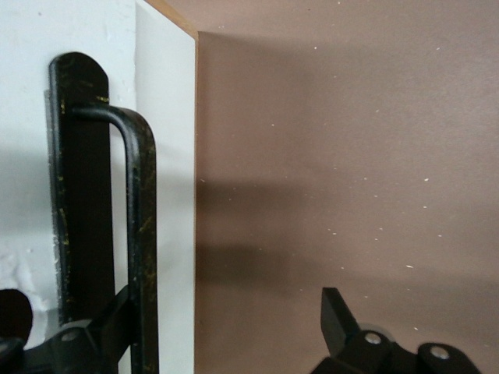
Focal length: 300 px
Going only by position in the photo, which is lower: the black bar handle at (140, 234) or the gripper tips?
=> The gripper tips.
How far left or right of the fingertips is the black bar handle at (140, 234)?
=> Left: 1.3 in.
